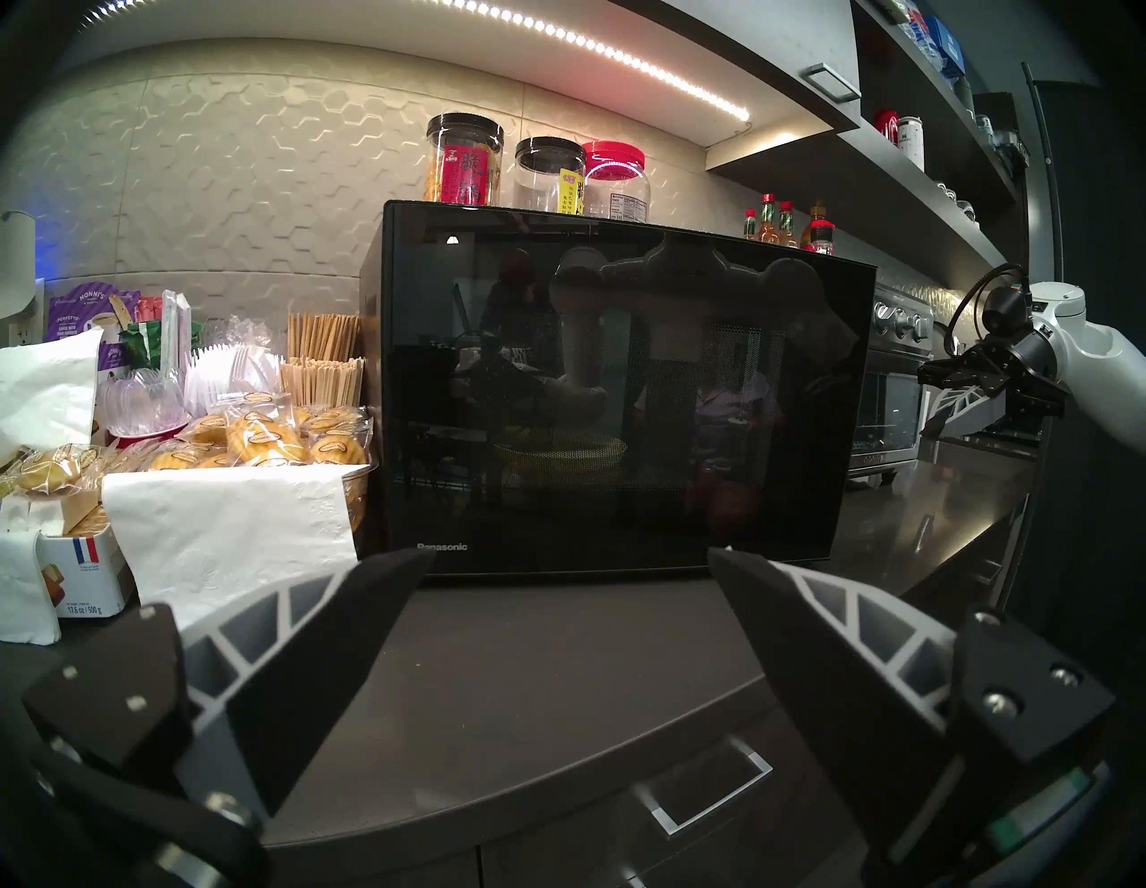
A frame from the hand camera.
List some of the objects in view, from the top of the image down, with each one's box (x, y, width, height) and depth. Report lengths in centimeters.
red-lidded plastic jar: [424, 112, 80, 94]; 49.0 cm
white can: [898, 116, 27, 55]; 90.4 cm
black-lidded plastic jar: [513, 136, 73, 79]; 56.0 cm
red-lidded plastic jar: [583, 141, 67, 82]; 66.1 cm
black microwave: [360, 201, 515, 375]; 33.9 cm
wrapped cookie: [221, 393, 87, 72]; 33.0 cm
wrapped cookie: [300, 406, 70, 33]; 39.8 cm
wrapped cookie: [309, 432, 60, 33]; 36.3 cm
white paper sheet: [103, 465, 254, 163]; 25.6 cm

